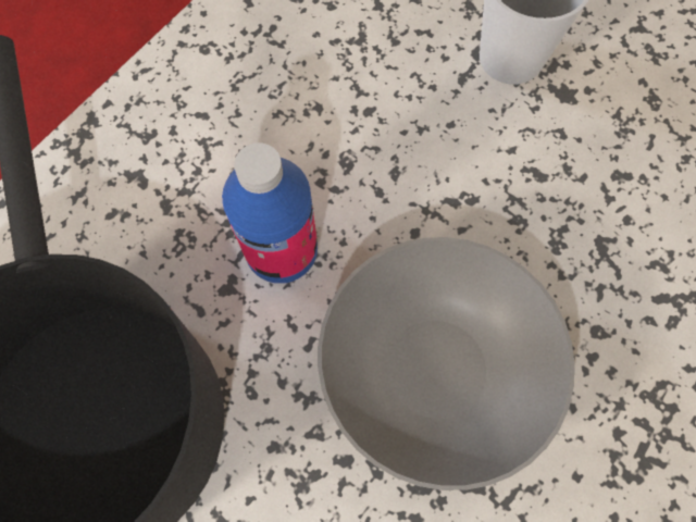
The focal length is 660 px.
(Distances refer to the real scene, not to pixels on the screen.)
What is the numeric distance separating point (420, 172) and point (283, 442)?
260mm

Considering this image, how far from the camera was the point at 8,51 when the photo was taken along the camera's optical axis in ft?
1.534

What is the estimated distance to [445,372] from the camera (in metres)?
0.522

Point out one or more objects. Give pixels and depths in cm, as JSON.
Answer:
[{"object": "bowl", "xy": [446, 363], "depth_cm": 52.4}, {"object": "bottle", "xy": [271, 214], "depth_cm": 44.3}, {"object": "pot", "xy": [46, 380], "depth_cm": 52.1}]

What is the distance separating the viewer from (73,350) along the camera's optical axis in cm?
52.9

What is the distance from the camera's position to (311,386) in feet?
1.714

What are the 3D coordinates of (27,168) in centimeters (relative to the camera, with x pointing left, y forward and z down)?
(22.4, 45.4, -6.5)

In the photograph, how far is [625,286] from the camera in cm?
55.0

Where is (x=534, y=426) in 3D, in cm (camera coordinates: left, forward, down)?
(-13.4, 47.6, 11.9)

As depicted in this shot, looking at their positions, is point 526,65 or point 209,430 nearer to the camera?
point 209,430

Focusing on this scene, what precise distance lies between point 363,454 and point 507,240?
225mm

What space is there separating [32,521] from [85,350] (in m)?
0.131

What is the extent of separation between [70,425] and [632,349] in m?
0.449

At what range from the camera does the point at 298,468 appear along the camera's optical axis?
50.1 centimetres

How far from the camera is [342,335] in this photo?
50.5 centimetres

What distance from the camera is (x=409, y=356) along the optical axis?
1.727 feet

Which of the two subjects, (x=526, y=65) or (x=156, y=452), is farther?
(x=526, y=65)
